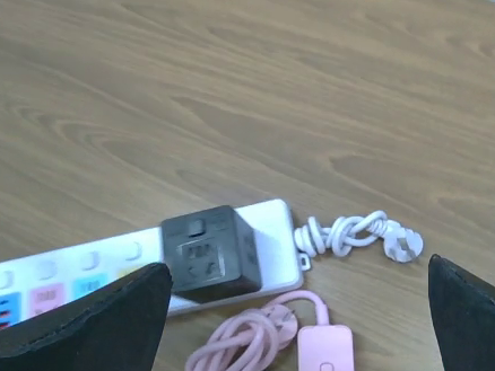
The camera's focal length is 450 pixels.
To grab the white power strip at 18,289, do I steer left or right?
Pretty sure it's left.
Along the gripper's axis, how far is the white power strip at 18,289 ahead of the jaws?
That'd be 4.9 inches.
